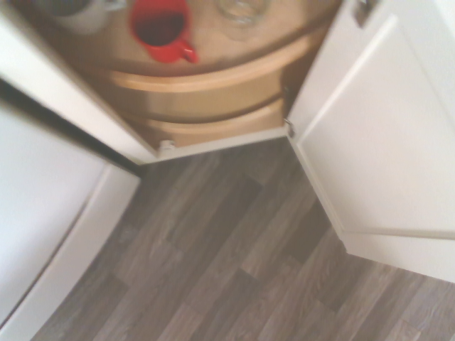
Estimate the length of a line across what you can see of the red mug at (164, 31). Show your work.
True size ~ 8.5 cm
Edge pixels: (131, 31), (189, 31)
Size in the image = 189 - 131 = 58 px
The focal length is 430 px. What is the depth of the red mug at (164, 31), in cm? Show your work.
Distance = focal length * true size / size in the image = 430 * 8.5 / 58 = 63.0 cm
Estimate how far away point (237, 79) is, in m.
0.682
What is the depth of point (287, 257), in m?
1.073
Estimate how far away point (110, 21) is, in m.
0.702
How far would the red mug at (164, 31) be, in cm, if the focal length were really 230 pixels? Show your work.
Distance = focal length * true size / size in the image = 230 * 8.5 / 58 = 33.7 cm
